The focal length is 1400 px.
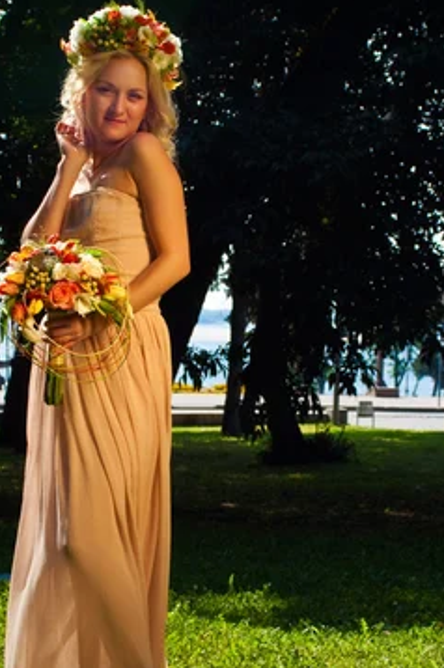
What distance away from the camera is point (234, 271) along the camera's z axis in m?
16.5

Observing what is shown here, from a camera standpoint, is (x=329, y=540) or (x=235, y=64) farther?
(x=235, y=64)

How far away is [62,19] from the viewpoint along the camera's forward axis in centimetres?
1479

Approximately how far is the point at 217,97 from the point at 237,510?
15.9 feet

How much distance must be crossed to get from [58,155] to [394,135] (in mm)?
3674

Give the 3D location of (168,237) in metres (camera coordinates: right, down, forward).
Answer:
(-0.20, -0.36, 5.25)

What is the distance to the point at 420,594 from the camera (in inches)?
384

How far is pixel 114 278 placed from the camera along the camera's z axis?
16.2 ft

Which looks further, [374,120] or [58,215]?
[374,120]

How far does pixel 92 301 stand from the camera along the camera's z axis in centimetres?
486

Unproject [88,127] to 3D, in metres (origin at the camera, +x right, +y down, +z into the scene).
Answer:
(-0.51, -0.79, 5.39)

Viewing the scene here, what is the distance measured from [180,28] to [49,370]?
1157 cm

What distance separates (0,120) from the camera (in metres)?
15.2

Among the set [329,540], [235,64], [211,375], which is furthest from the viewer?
[211,375]

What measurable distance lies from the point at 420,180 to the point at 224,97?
8.51 feet

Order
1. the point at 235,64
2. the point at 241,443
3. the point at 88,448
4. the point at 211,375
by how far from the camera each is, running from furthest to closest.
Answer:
1. the point at 241,443
2. the point at 211,375
3. the point at 235,64
4. the point at 88,448

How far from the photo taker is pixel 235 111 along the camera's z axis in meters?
15.7

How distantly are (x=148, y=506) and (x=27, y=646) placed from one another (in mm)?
669

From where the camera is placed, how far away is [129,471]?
510 centimetres

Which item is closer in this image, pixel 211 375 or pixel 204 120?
pixel 204 120

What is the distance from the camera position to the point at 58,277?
190 inches

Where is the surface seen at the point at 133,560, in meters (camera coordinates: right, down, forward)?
(-0.32, 0.83, 5.09)

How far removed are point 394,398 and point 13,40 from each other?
205ft
